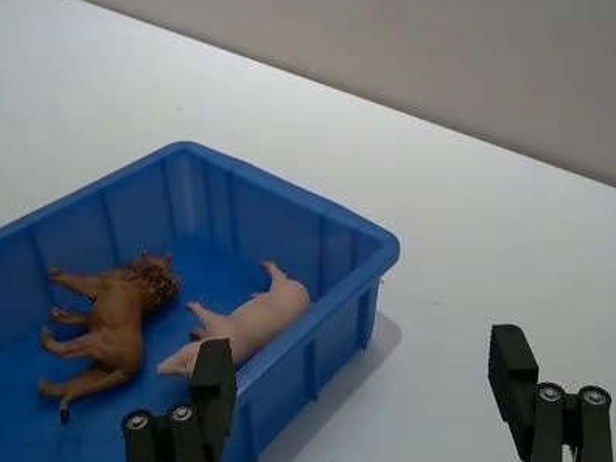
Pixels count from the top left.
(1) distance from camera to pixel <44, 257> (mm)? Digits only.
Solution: 359
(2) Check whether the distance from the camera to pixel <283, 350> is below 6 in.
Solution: Nope
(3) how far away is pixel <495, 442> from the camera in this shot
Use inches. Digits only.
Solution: 12.6
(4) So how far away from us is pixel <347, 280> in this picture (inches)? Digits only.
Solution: 12.2
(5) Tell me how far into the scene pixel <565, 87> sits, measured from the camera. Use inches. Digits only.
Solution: 19.6
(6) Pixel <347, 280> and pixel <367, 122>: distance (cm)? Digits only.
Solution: 30.9
